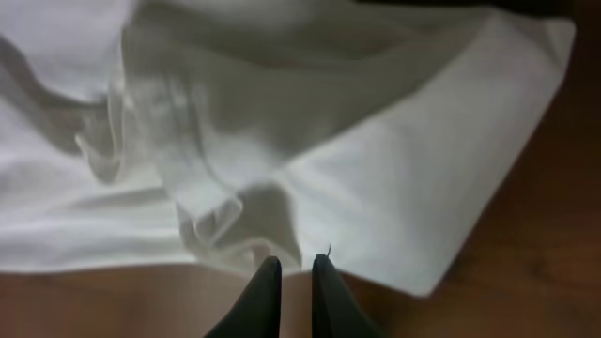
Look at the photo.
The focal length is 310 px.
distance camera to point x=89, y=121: 15 cm
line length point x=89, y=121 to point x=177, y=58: 6 cm
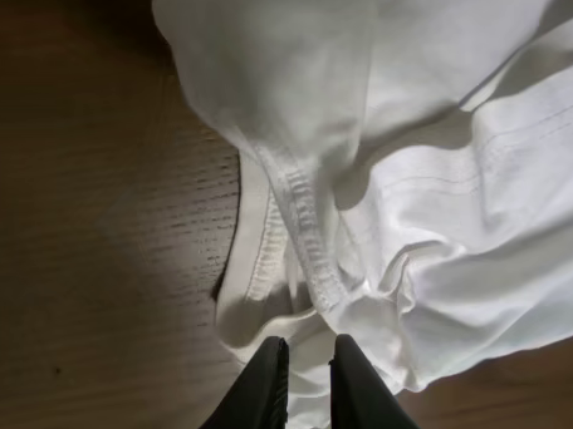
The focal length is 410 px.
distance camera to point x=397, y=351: 18 cm
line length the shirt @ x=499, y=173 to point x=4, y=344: 21 cm
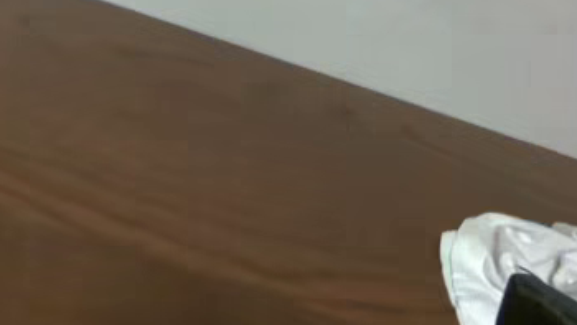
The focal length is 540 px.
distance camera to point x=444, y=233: 45 cm
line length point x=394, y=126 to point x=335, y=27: 13 cm
